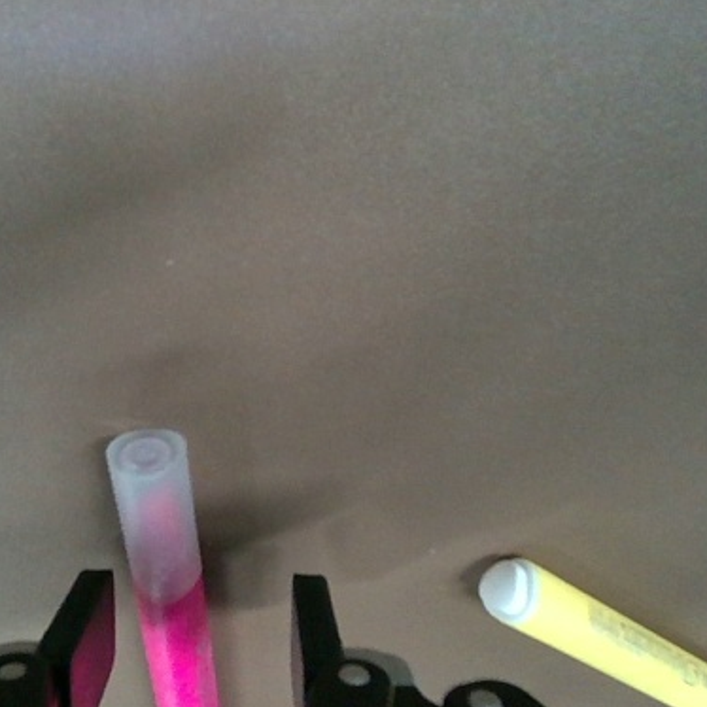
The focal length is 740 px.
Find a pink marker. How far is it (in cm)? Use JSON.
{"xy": [172, 647], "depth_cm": 16.6}
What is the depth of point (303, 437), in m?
0.149
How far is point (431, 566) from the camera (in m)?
0.172
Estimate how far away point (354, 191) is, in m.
0.121
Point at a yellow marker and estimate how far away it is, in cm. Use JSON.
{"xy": [649, 664], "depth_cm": 18.2}
